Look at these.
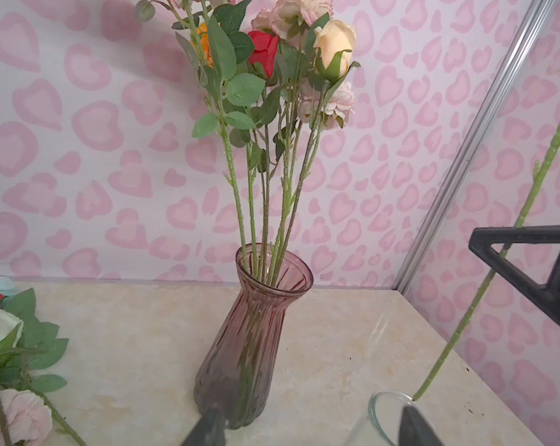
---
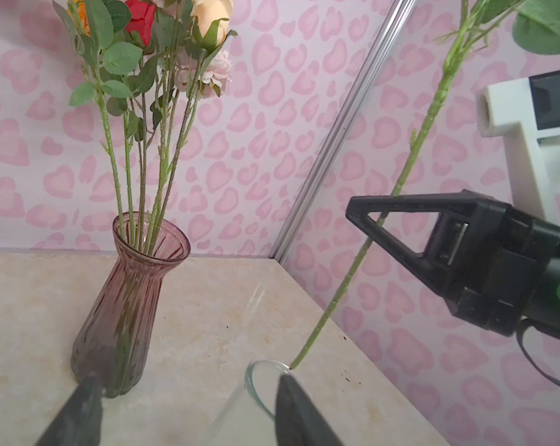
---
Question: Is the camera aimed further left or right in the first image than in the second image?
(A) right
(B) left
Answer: B

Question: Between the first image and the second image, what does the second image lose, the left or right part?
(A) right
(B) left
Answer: B

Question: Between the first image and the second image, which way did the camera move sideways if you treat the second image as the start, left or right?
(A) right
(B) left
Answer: B

